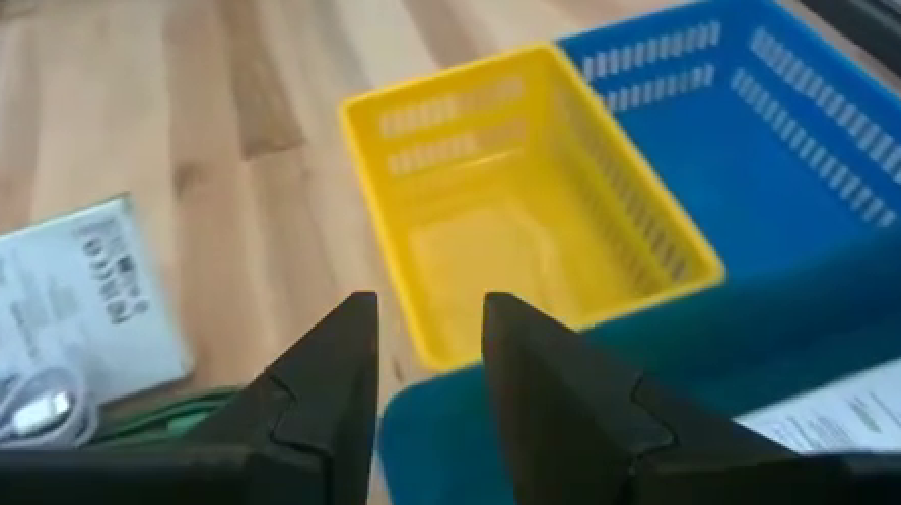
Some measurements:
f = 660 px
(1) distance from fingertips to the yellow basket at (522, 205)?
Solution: 23.8 centimetres
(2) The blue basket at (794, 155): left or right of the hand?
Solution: right
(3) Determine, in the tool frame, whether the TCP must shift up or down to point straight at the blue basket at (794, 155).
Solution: down
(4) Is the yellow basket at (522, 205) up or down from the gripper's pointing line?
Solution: down
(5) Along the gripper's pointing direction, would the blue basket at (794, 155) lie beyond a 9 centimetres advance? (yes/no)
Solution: yes
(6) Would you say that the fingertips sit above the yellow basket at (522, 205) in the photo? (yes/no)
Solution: no
